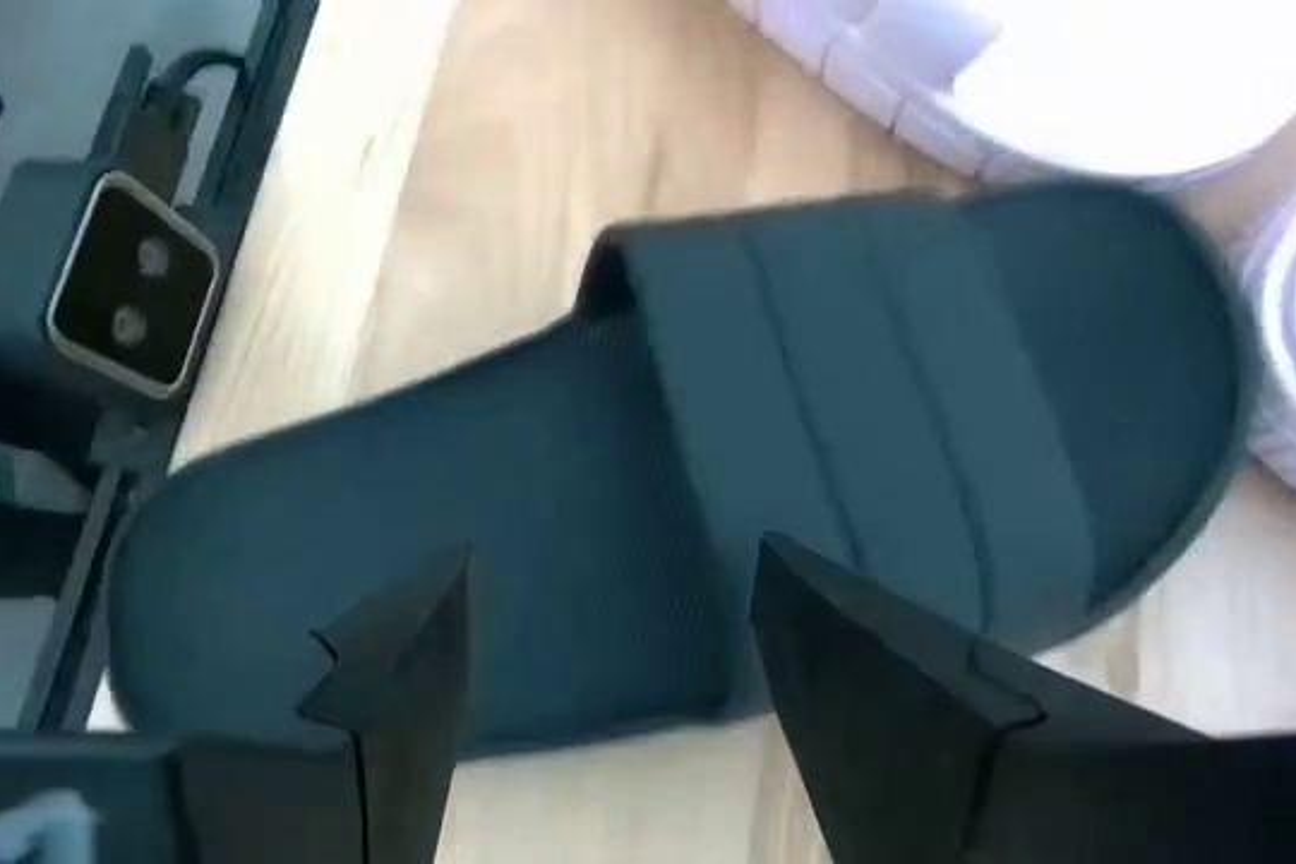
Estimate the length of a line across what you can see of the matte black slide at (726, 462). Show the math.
Real size: about 24.0 cm
Edge pixels: (111, 564), (1254, 376)
Size in the image = sqrt((1254 - 111)^2 + (564 - 376)^2) = 1158 px
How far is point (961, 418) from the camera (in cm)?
13.8
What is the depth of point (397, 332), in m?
0.21
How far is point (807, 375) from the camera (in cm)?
14.1
